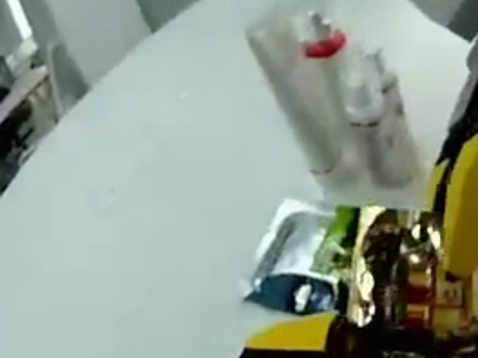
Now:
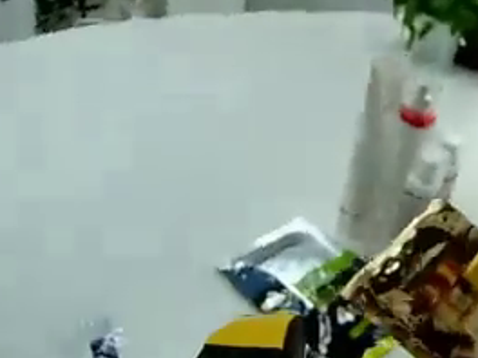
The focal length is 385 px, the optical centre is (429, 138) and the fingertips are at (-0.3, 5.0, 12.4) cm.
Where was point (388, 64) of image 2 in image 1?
[267, 25]
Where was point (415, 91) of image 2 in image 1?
[310, 24]
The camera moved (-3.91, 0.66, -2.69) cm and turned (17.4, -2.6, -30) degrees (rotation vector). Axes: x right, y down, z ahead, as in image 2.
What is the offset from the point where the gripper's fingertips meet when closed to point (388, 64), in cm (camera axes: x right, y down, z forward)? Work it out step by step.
Match in image 1: (267, 25)
Lens distortion: too large to triangulate
Depth by eye ~ 31.0 cm
Right of the camera ~ -3.4 cm
Down from the camera ~ -6.1 cm
From the fingertips = (right, down, depth) - fingertips = (-3.4, -6.1, 31.0) - (-0.3, 5.0, 12.4) = (-3.1, -11.1, 18.6) cm
Would closing now pinch that exact spot? no
